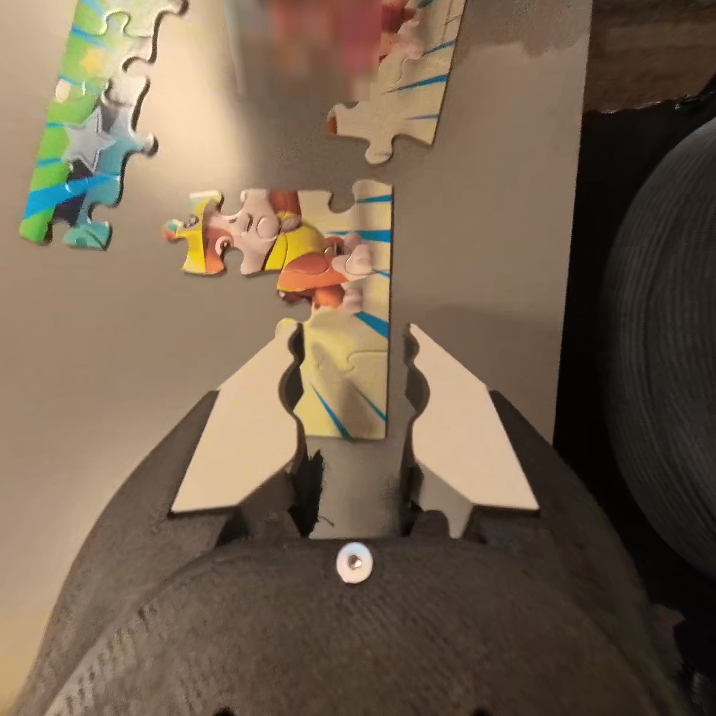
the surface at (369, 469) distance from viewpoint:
15.4 centimeters.
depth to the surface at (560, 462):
7.2 centimeters.
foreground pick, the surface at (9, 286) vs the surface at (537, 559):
The surface at (537, 559).
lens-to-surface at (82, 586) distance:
5.0 centimeters.
